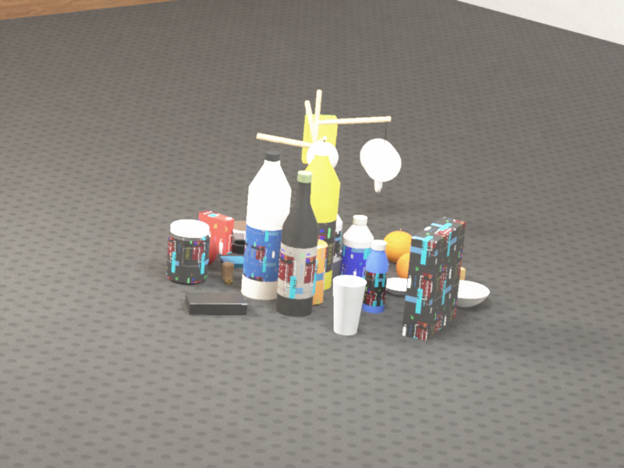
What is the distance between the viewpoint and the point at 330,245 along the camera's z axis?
14.194 feet

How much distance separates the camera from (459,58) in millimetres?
6576

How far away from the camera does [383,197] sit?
5037 mm

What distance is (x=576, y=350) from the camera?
412.9 cm

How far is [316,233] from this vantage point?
4.144 meters

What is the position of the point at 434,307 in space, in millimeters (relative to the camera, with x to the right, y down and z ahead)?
(251, 151, 4122)

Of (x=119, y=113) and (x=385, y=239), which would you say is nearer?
(x=385, y=239)

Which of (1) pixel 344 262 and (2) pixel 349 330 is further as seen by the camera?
(1) pixel 344 262

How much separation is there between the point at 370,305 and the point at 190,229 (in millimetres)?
416

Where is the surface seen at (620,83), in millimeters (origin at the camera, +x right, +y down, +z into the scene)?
(982, -478, 6424)

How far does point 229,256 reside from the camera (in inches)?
176.61

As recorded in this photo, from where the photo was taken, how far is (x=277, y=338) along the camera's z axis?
4.059 meters

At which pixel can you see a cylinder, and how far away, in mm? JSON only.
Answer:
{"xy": [227, 271], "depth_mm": 4360}

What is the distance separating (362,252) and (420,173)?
3.088 feet

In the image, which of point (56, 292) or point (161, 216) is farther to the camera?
point (161, 216)

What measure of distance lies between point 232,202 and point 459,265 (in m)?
0.863

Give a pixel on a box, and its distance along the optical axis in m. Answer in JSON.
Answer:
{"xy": [219, 230], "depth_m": 4.509}

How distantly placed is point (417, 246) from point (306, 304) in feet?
0.920

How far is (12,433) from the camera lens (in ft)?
11.553
